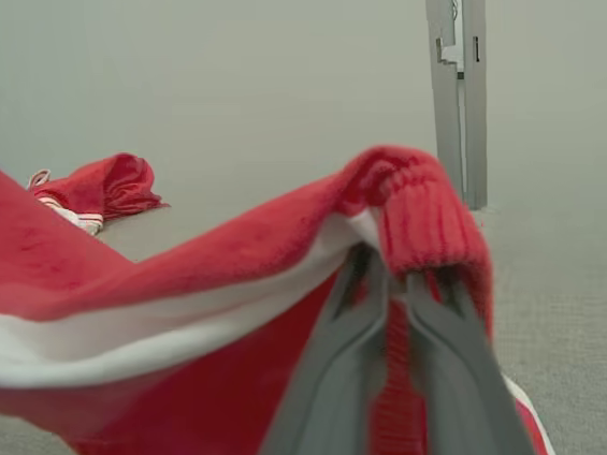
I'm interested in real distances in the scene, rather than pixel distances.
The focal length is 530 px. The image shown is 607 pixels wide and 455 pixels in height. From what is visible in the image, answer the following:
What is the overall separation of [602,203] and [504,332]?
0.51 m

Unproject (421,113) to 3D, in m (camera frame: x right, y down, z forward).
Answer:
(0.180, -0.174, 0.784)

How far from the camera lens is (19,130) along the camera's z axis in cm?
113.7

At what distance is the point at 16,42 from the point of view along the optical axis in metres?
1.04

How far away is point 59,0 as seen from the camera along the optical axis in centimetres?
95.7

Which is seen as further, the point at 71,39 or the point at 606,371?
the point at 71,39

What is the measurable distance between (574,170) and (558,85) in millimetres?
128

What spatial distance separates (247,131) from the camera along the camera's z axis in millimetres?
922

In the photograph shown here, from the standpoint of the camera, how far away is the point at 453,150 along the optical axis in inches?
31.01

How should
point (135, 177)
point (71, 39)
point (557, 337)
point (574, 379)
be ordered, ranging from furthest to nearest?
point (71, 39) → point (135, 177) → point (557, 337) → point (574, 379)

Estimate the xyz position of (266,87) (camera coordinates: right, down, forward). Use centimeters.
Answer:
(-5.8, -22.9, 87.2)

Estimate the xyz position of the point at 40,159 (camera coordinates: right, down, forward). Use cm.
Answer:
(-53.2, -14.1, 115.0)

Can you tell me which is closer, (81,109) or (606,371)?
(606,371)

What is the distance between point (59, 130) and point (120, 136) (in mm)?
146

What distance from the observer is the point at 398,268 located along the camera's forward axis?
0.09 metres

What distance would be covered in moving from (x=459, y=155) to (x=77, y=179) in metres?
0.52

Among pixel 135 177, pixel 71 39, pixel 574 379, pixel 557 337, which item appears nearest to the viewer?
pixel 574 379

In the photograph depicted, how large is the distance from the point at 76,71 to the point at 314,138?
472 mm

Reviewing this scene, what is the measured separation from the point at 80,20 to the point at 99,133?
20.7cm

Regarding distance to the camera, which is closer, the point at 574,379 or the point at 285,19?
the point at 574,379

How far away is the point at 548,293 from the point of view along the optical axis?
35.9cm

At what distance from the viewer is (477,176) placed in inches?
31.28

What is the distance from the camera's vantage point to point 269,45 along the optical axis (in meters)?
0.84
